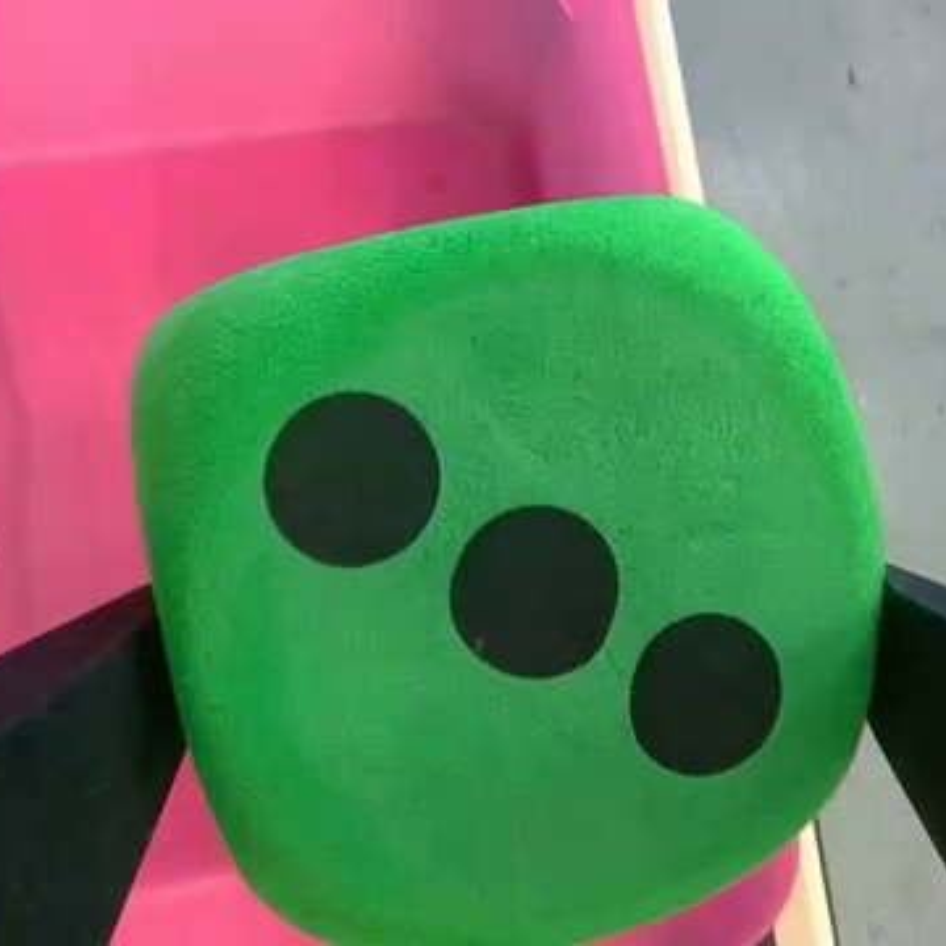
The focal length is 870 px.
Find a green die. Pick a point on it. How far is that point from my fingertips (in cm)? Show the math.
Where the fingertips would meet: at (548, 616), depth ≈ 10.9 cm
Green die: at (511, 508), depth ≈ 8.8 cm
Ahead = object depth - fingertip depth = 8.8 - 10.9 = -2.1 cm
Right of the fingertips ≈ -0.6 cm
Down from the fingertips ≈ -1.4 cm
Total distance = √(ahead² + right² + down²) = √((-2.1)² + (-0.6)² + (-1.4)²) = 2.6 cm
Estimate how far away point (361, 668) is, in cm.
8.9
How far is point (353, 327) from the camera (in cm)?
8.5
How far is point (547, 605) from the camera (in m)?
0.090
